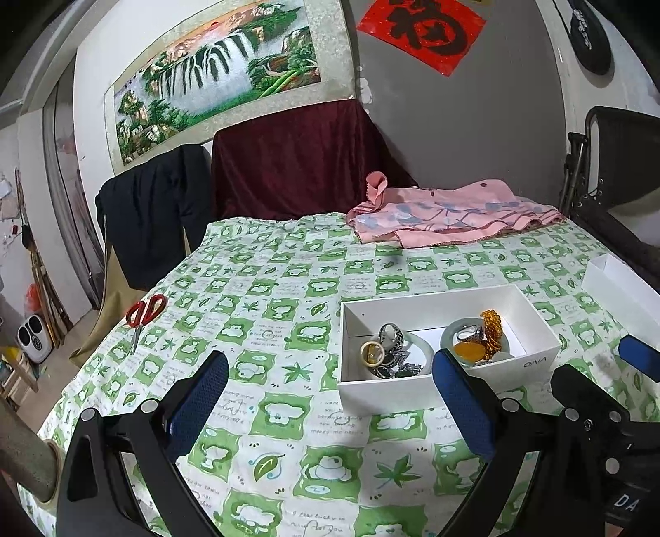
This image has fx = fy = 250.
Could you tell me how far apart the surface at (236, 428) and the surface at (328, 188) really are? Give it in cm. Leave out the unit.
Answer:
54.5
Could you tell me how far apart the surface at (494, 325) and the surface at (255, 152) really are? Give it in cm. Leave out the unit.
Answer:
63.4
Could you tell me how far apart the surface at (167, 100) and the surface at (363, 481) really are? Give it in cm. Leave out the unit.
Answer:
118.6
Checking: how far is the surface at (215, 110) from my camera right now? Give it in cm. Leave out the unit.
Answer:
66.5
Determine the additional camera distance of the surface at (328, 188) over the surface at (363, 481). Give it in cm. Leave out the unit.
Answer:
45.8
